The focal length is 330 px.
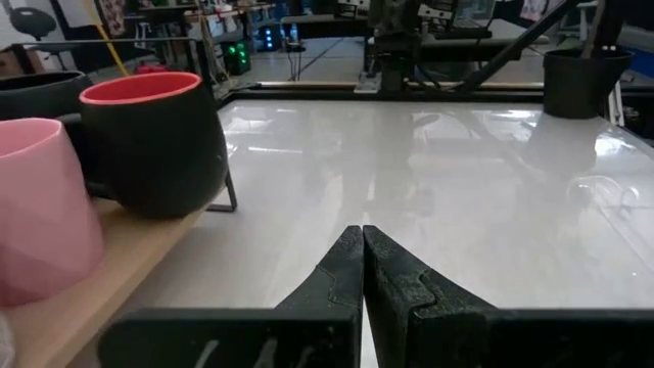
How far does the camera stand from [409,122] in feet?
1.897

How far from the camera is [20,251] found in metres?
0.191

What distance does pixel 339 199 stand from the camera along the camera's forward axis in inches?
14.91

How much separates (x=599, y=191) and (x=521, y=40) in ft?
1.125

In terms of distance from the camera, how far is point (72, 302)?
0.209 meters

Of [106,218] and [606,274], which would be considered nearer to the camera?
[606,274]

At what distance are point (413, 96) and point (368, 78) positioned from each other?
0.136 metres

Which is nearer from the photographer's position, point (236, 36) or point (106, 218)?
point (106, 218)

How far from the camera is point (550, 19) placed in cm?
55.3

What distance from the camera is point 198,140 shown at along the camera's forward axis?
0.841 feet

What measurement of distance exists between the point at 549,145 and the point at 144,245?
513 millimetres

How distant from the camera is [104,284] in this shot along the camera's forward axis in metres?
0.222

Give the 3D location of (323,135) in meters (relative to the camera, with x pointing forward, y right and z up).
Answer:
(0.549, -0.010, 0.086)

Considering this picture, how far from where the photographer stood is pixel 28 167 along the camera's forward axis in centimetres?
18.1

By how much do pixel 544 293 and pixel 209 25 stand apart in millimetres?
3917

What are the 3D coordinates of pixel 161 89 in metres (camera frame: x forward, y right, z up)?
(0.285, -0.145, 0.085)

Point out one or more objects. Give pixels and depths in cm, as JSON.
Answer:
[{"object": "pink mug", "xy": [38, 209], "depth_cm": 18.9}]

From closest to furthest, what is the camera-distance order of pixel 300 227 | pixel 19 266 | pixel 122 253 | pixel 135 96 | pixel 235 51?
pixel 19 266, pixel 122 253, pixel 135 96, pixel 300 227, pixel 235 51
